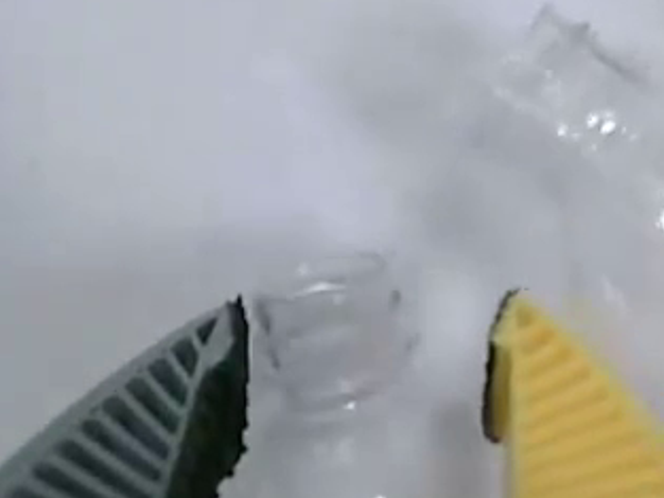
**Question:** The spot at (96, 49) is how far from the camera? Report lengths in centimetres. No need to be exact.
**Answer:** 13 cm

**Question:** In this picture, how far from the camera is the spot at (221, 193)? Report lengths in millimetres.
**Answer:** 139 mm

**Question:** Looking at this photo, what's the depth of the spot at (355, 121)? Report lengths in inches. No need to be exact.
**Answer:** 5 in

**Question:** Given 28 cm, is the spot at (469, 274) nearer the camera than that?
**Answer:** yes

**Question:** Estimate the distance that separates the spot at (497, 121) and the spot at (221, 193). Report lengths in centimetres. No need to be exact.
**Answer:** 4 cm

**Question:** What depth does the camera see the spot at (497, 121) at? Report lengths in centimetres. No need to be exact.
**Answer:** 13 cm

